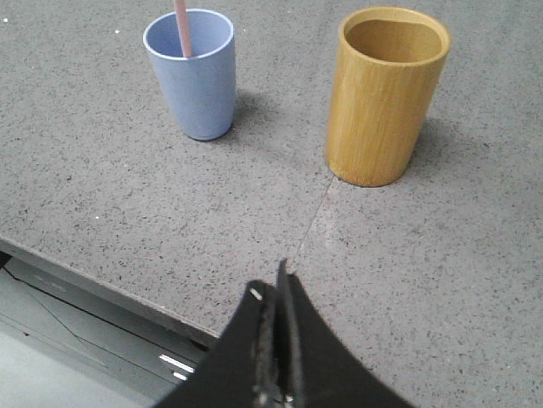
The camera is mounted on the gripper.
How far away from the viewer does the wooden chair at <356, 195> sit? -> I don't see any wooden chair in this image.
Give the pixel coordinates of any cup. -> <195, 73>
Tell me how far into the scene the spot at pixel <285, 365> sits, measured from the camera. -> About 9.2 cm from the camera.
